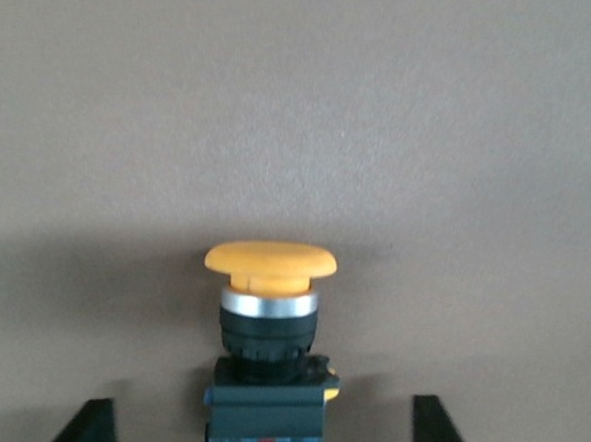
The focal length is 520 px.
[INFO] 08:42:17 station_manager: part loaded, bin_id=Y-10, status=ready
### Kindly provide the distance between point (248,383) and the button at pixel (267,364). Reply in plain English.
Taking depth into account, point (248,383) and the button at pixel (267,364) are 0.8 cm apart.

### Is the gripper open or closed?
It's open.

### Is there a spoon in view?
No, there isn't.

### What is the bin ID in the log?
The bin ID is Y-10.

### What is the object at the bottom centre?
A yellow mushroom-head push button.

